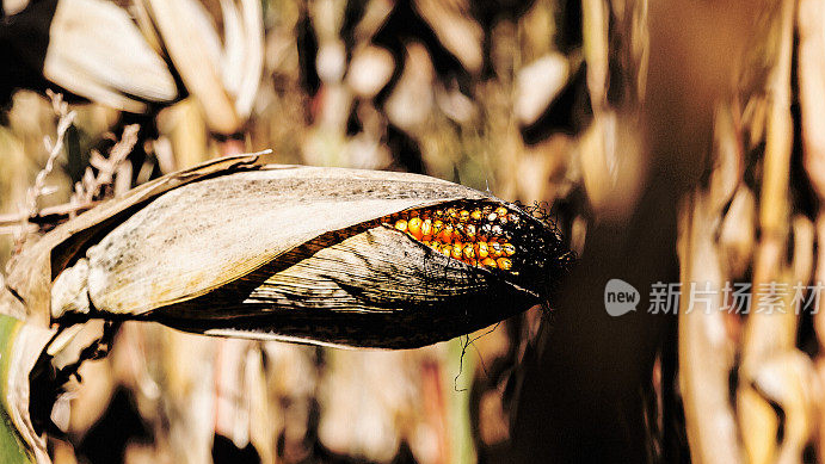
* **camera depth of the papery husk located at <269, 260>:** 0.26 meters
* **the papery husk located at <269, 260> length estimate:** 0.22 meters
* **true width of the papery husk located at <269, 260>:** 0.07 meters
